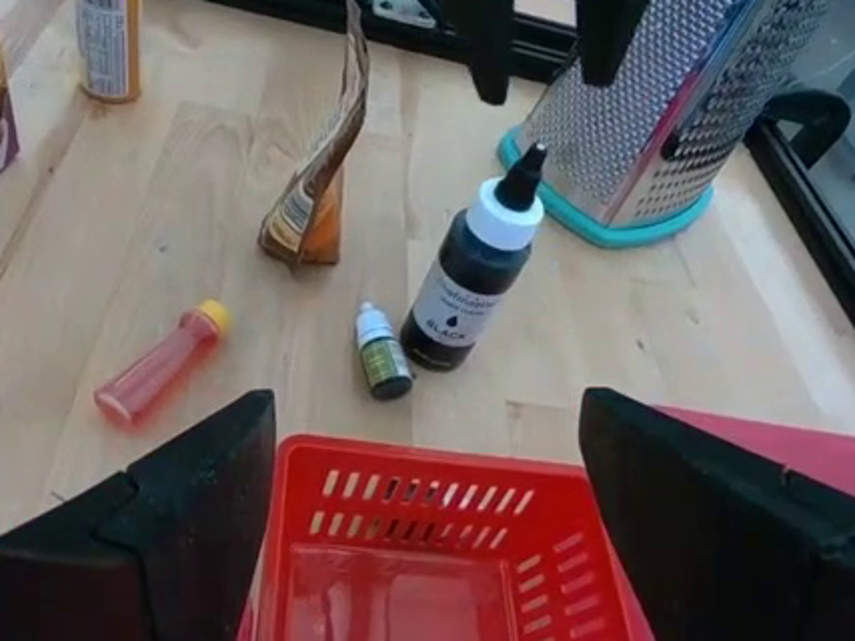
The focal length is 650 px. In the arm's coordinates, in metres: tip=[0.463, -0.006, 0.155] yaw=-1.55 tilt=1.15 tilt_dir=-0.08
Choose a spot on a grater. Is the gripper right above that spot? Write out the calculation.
Grater: pixel (643, 137)
Spot straight below the gripper: below the picture
Error right in the picture: about 0.165 m
Error up in the picture: about 0.260 m
Picture right, in the arm's axes = (cos(yaw), sin(yaw)) = (cos(-1.55), sin(-1.55)) = (0.021, -1.000)
Picture up, in the arm's axes = (-sin(yaw), cos(yaw)) = (1.000, 0.021)
Move = error right * picture right + error up * picture up = 0.165 * (0.021, -1.000) + 0.260 * (1.000, 0.021) = (0.263, -0.160) m
Target = tip + move = (0.463, -0.006) + (0.263, -0.160) = (0.726, -0.166) m
Distance to move = sqrt(0.263^2 + (-0.160)^2) = 0.308 m
Lined up (within 0.02 m)? 0.308 >= 0.02, so no
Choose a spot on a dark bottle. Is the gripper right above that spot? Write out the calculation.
Dark bottle: pixel (483, 257)
Spot straight below the gripper: below the picture
Error right in the picture: about 0.054 m
Error up in the picture: about 0.131 m
Picture right, in the arm's axes = (cos(yaw), sin(yaw)) = (cos(-1.55), sin(-1.55)) = (0.021, -1.000)
Picture up, in the arm's axes = (-sin(yaw), cos(yaw)) = (1.000, 0.021)
Move = error right * picture right + error up * picture up = 0.054 * (0.021, -1.000) + 0.131 * (1.000, 0.021) = (0.132, -0.051) m
Target = tip + move = (0.463, -0.006) + (0.132, -0.051) = (0.595, -0.057) m
Distance to move = sqrt(0.132^2 + (-0.051)^2) = 0.142 m
Lined up (within 0.02 m)? 0.142 >= 0.02, so no
